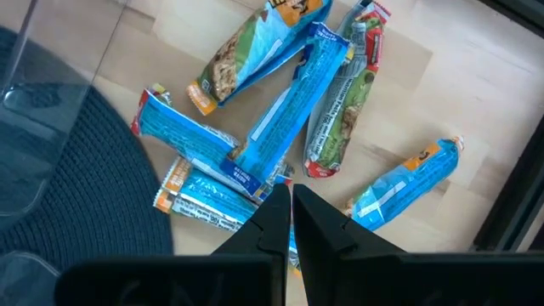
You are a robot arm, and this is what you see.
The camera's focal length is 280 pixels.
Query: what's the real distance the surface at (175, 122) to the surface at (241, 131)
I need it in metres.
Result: My estimate is 0.052m.
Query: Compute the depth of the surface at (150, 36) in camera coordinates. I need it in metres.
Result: That's 0.207m.
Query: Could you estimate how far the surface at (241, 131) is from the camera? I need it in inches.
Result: It's 8.7in away.
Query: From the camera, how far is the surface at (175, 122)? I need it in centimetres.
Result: The camera is 19.2cm from the surface at (175, 122).
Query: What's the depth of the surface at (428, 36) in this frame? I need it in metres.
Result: Maybe 0.220m.
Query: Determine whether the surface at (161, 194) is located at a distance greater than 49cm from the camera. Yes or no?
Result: no
